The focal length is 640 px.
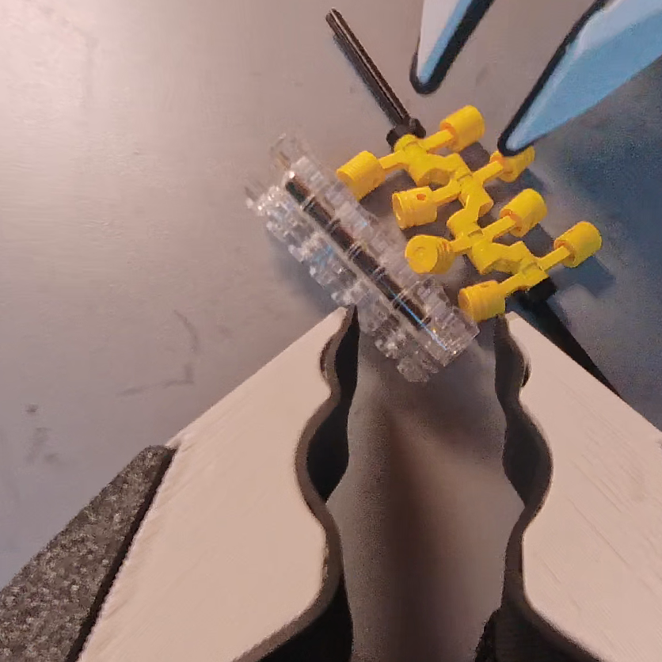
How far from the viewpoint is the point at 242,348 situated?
0.547 feet

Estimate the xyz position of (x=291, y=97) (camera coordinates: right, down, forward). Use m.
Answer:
(-0.008, -0.066, 0.196)

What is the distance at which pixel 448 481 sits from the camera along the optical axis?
154mm

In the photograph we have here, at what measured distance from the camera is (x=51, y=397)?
16.1 cm

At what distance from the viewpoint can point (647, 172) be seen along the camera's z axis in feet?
0.63

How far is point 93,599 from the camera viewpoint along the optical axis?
0.07 m

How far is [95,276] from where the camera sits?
0.569 ft

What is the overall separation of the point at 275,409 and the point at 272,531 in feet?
0.09

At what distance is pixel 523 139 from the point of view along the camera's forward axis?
13.8cm

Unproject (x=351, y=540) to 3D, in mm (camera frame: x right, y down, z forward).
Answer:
(6, 50, 149)

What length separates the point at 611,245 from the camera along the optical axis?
0.18 meters

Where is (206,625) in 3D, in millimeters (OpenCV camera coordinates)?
(-13, 32, 70)

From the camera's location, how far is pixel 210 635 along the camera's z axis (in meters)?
0.07
